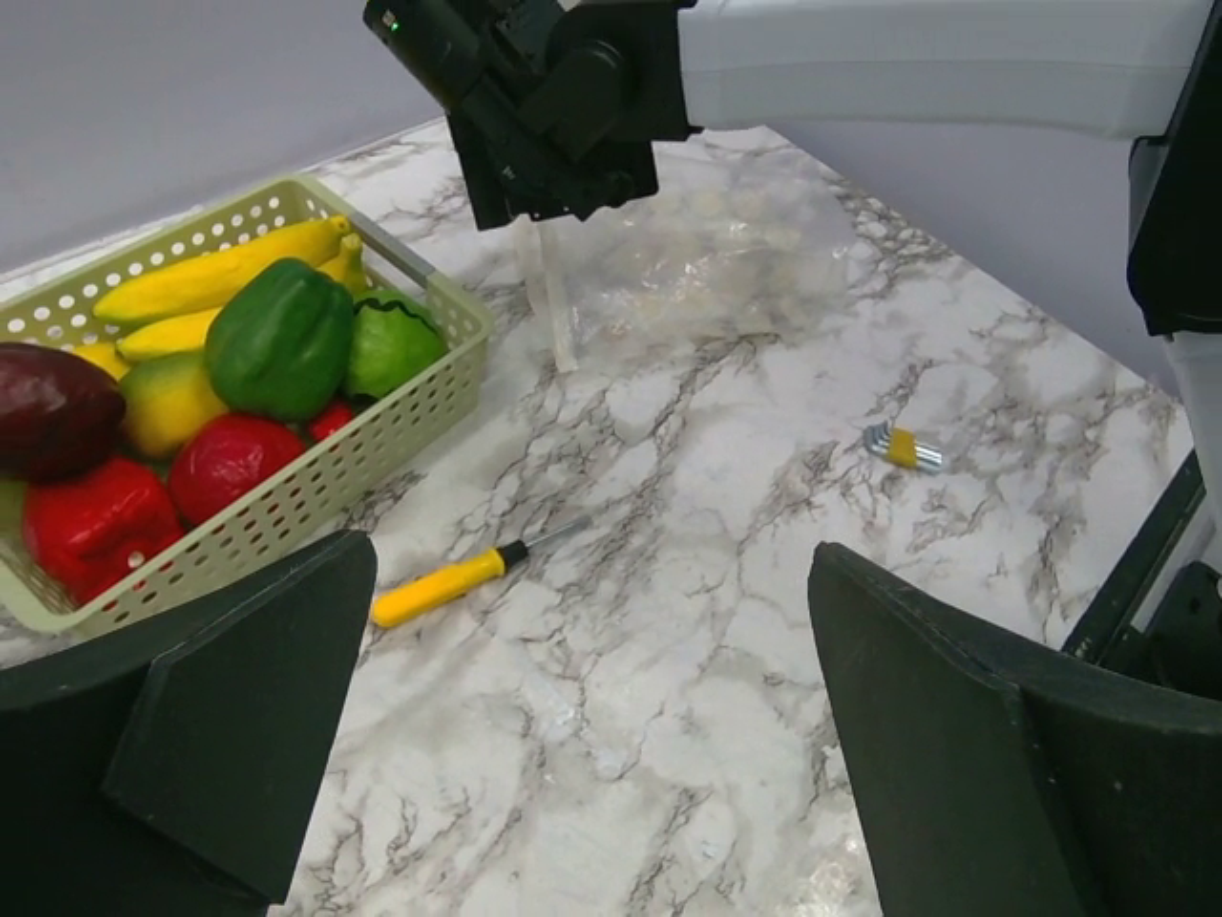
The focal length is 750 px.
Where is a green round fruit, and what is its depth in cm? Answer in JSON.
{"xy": [396, 342], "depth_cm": 46.8}
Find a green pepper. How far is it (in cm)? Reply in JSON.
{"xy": [277, 344], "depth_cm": 41.5}
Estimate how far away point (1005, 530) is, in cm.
55.4
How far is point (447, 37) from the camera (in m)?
0.351
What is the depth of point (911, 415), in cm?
60.5
